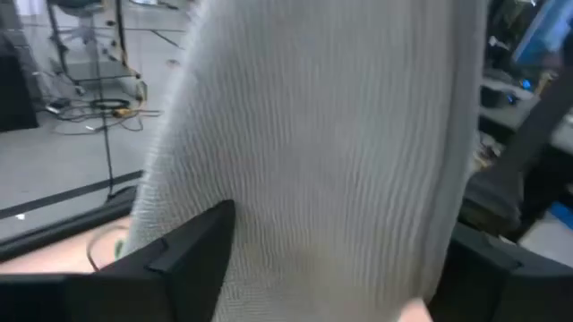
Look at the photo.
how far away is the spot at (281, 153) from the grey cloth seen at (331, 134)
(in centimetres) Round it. 2 cm
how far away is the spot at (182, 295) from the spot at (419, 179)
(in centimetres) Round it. 7 cm
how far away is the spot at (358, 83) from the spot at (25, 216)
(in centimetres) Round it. 184 cm
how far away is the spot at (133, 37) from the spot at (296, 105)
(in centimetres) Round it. 376 cm
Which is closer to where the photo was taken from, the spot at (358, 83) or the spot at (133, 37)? The spot at (358, 83)
